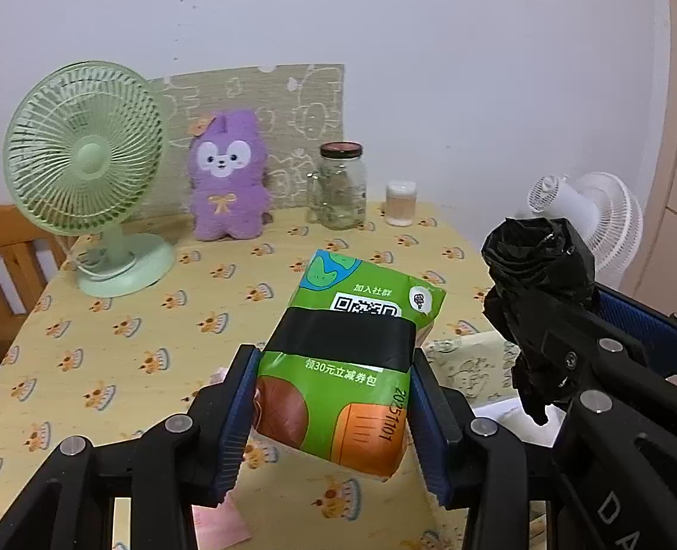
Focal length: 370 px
Q: Is the point at (455, 497) nearer the camera than the point at (133, 174), or is it the reverse? Reply in plain English.
A: Of the point at (455, 497) and the point at (133, 174), nearest the camera position is the point at (455, 497).
Q: Can you tell me whether the point at (116, 509) or the point at (92, 53) is closer to the camera? Reply in plain English.
A: From the camera's viewpoint, the closer of the point at (116, 509) and the point at (92, 53) is the point at (116, 509).
Q: I need to know which of the point at (241, 334) and the point at (304, 467) is farther from the camera. Reply in plain English.
A: Of the point at (241, 334) and the point at (304, 467), the one farther from the camera is the point at (241, 334).
